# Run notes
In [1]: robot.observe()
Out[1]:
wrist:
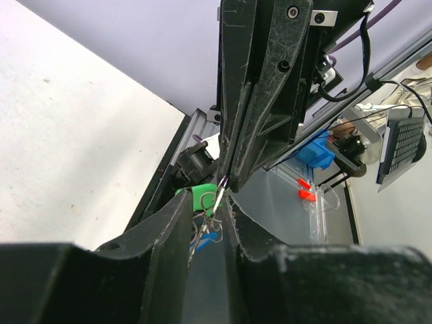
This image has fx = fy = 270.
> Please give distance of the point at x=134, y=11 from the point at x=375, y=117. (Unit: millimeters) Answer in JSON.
{"result_mm": 708}
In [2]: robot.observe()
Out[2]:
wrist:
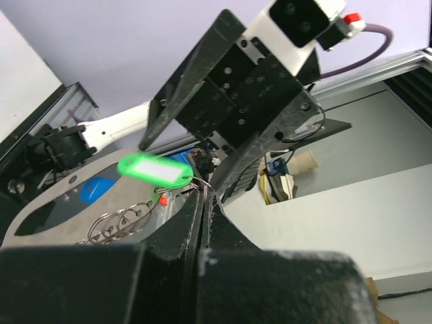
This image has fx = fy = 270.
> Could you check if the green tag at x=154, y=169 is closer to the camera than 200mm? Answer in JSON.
{"result": true}
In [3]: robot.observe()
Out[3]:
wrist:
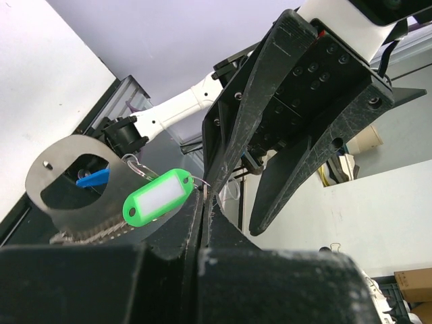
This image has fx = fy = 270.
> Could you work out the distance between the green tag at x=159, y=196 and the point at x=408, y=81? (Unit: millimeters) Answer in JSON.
{"result_mm": 3939}
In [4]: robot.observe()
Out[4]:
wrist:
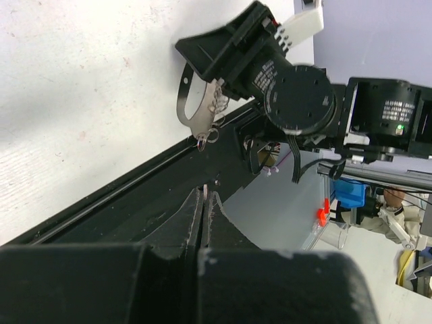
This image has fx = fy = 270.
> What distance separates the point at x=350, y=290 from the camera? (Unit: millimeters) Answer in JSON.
{"result_mm": 31}
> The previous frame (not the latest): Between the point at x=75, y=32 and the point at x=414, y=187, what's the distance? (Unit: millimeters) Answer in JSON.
{"result_mm": 2536}
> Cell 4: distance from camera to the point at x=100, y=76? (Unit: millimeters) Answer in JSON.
{"result_mm": 295}
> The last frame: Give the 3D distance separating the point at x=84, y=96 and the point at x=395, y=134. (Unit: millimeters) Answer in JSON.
{"result_mm": 322}
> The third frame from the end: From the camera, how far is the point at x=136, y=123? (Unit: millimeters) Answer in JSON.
{"result_mm": 551}
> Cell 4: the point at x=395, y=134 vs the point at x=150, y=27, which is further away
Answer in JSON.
{"result": "point at x=150, y=27"}
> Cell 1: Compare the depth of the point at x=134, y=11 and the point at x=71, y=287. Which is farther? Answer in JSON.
{"result": "point at x=134, y=11"}
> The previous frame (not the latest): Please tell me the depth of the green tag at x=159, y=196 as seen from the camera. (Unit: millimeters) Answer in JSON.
{"result_mm": 153}
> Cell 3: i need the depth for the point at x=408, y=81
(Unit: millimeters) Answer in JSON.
{"result_mm": 3145}
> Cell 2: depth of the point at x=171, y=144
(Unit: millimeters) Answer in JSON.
{"result_mm": 868}
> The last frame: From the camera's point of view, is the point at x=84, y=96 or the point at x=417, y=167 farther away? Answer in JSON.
{"result": "point at x=417, y=167"}
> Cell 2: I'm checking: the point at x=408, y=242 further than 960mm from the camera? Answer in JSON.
{"result": true}
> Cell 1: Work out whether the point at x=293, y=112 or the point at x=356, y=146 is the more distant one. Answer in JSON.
{"result": "point at x=356, y=146"}
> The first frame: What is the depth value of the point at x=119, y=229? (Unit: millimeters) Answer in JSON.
{"result_mm": 518}
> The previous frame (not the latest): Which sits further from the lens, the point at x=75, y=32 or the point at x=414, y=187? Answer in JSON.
{"result": "point at x=414, y=187"}
